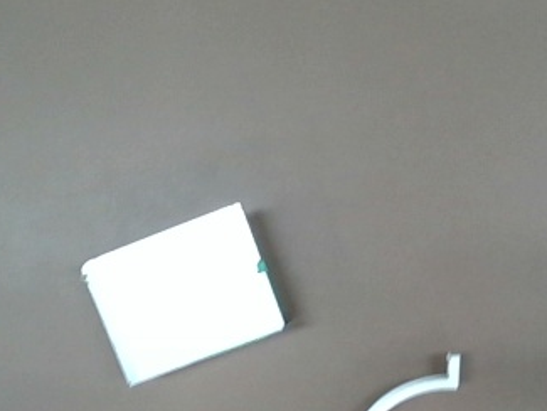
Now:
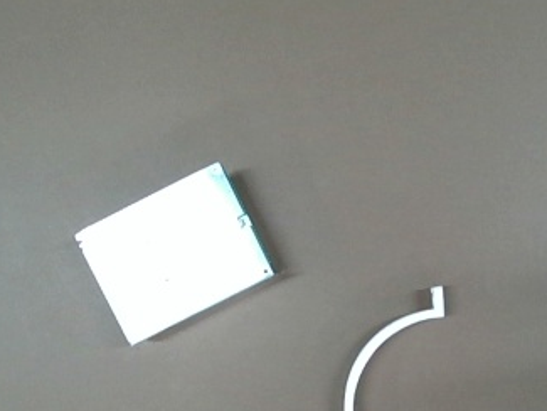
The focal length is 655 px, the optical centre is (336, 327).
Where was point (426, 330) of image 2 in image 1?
[438, 398]
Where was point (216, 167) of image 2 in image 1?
[236, 207]
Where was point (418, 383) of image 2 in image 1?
out of view
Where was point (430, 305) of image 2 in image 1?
[444, 372]
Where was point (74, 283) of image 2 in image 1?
[79, 310]
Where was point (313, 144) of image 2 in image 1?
[340, 190]
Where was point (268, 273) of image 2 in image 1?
[281, 325]
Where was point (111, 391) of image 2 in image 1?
out of view
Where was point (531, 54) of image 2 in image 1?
out of view
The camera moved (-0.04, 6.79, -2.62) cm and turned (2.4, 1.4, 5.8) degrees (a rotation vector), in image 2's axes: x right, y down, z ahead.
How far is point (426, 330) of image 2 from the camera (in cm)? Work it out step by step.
Match in image 1: (438, 398)
Lens distortion: small
Corrected for the turn = (438, 398) rotated by (-2.4, -1.4, -5.8) degrees = (430, 416)
Parallax in y = 416 - 330 = 86 px
Pixels from centre = 416 - 327 = 89 px
Depth = (focal length * move down - pixels from centre * move ahead) / parallax = (655 * 6.79 - 89 * (-2.62)) / 86 = (4447.45 - (-233.18)) / 86 = 4680.63 / 86 = 54.4 cm
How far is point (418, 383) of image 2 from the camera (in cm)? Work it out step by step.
Match in image 1: out of view, so can't triangulate
Estimated depth ≈ 55.7 cm
